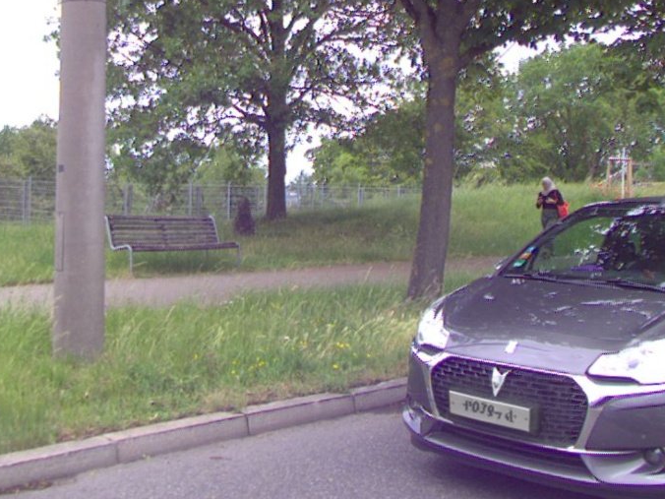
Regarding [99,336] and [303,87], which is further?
[303,87]

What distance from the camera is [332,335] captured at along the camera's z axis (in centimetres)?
849

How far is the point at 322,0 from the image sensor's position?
61.2ft

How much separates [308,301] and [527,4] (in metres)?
3.73

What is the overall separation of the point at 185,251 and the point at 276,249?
9.36ft

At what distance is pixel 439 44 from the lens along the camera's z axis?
10.1 meters

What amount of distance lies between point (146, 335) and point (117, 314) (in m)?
0.54

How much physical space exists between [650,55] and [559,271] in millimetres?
10388

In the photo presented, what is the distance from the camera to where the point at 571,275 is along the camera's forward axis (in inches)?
216

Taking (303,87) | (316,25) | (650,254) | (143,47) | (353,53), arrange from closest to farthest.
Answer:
(650,254), (316,25), (143,47), (303,87), (353,53)

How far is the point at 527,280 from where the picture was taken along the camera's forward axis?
221 inches

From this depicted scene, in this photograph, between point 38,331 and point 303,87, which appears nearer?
point 38,331

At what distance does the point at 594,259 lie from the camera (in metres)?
6.36

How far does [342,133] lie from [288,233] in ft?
13.9

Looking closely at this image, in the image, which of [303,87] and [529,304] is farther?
[303,87]

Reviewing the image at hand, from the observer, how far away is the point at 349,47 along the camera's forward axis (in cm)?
2294

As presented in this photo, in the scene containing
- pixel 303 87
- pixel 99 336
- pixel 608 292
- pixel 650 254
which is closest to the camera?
pixel 608 292

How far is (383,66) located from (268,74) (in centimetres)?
841

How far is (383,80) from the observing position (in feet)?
66.9

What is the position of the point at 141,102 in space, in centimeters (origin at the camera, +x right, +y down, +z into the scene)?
(-409, -302, 2044)

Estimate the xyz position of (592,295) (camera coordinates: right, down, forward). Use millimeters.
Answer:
(1256, 211, 5108)

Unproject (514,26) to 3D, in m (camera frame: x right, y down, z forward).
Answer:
(1.89, -2.27, 10.55)

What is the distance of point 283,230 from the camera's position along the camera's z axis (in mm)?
19274
